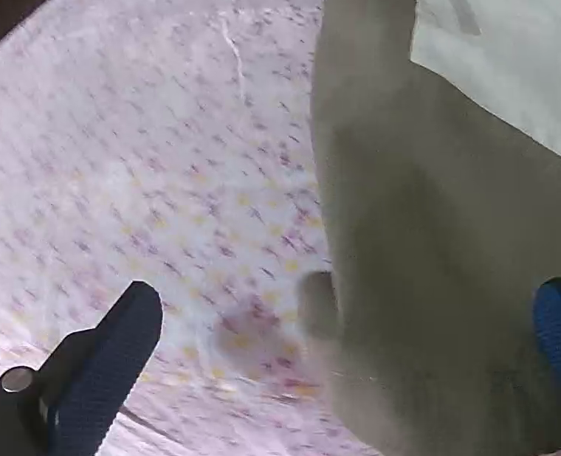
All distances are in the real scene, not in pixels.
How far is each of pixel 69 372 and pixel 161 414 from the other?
0.226ft

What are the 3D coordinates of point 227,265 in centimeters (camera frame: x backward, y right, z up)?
(-15.1, -1.8, -1.3)

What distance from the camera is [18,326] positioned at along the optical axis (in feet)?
0.486

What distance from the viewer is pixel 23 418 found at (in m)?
0.065

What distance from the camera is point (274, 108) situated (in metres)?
0.204

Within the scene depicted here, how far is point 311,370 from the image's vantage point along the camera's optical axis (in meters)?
0.126

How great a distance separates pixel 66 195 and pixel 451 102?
165 millimetres

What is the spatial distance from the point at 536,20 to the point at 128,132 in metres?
0.238

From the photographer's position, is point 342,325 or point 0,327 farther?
point 0,327

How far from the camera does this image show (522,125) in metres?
0.155

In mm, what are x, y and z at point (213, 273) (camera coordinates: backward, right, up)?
(-150, -22, -15)

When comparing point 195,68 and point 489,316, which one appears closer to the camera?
point 489,316

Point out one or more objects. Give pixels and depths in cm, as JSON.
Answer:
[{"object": "pink floral-print sheet", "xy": [85, 129], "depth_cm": 21.0}]

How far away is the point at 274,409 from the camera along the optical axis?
0.420 ft

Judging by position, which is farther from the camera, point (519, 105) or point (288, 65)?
point (288, 65)

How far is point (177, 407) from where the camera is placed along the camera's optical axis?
0.445 ft

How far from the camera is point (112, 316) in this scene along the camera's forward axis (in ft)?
0.319

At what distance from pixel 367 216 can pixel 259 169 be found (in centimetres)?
5.7
